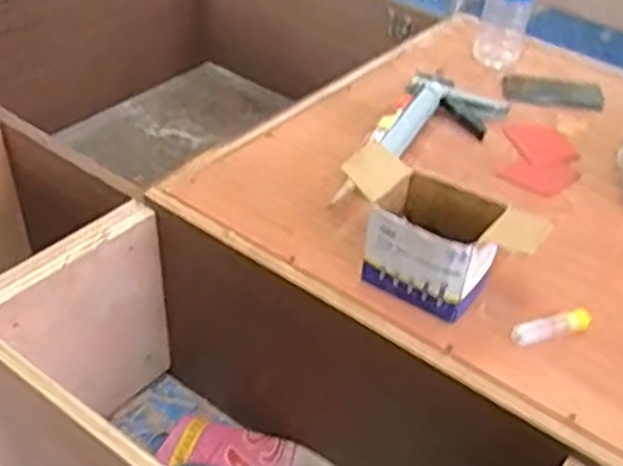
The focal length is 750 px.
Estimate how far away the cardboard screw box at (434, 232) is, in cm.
83.9
